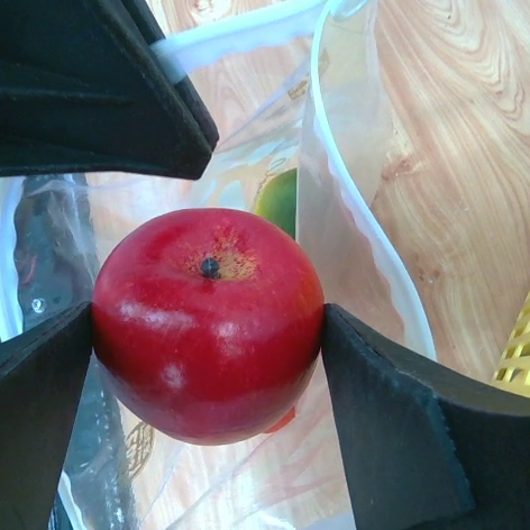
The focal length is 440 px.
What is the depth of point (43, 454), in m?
0.11
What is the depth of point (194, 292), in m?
0.12
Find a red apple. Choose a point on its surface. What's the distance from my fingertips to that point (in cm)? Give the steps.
Where the fingertips would meet: at (206, 315), depth ~ 14.9 cm
Red apple: at (208, 321), depth ~ 11.7 cm
Ahead = object depth - fingertip depth = 11.7 - 14.9 = -3.2 cm
Right of the fingertips ~ 0.2 cm
Down from the fingertips ~ -0.2 cm
Straight-line distance = sqrt(ahead**2 + right**2 + down**2) = sqrt((-3.2)**2 + 0.2**2 + (-0.2)**2) = 3.2 cm
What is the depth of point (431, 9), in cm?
38.8
